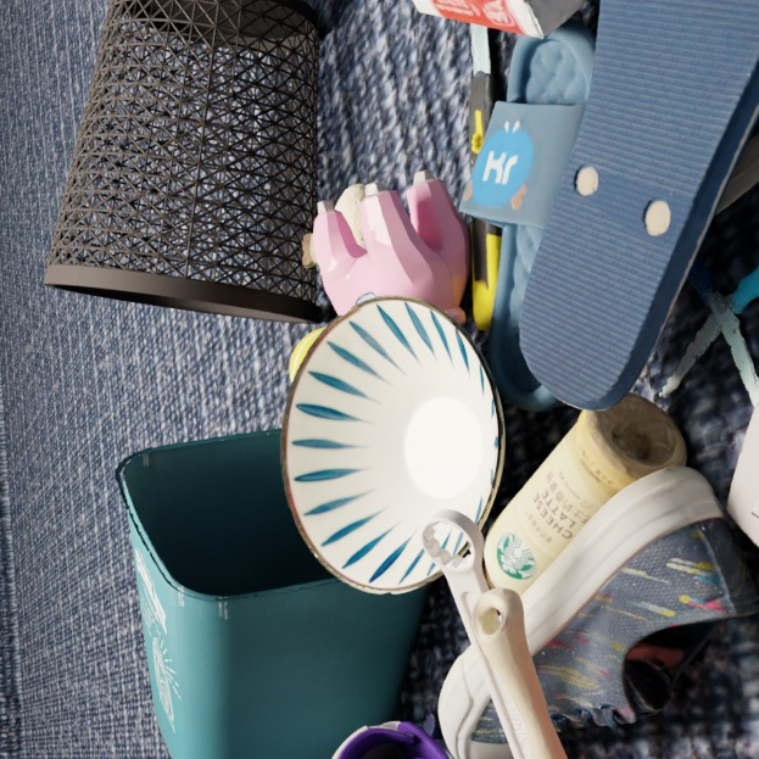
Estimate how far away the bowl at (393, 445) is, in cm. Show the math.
Opposite edges: (393, 297), (393, 594)
Physical span across the line of sight ≈ 18.3 cm
Apparent span = 594 - 297 = 297 px
Focal length ≈ 1120 px
Depth = focal length × physical span / apparent span = 1120 × 18.3 / 297 = 69.0 cm
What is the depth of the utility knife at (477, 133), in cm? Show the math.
Opposite edges: (485, 26), (485, 331)
Physical span across the line of sight ≈ 18.8 cm
Apparent span = 331 - 26 = 305 px
Depth = focal length × physical span / apparent span = 1120 × 18.8 / 305 = 69.0 cm
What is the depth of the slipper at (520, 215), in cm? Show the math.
Opposite edges: (565, 24), (525, 409)
Physical span across the line of sight ≈ 21.0 cm
Apparent span = √((565 - 525)² + (409 - 24)²) = 387 px
Depth = focal length × physical span / apparent span = 1120 × 21.0 / 387 = 60.8 cm
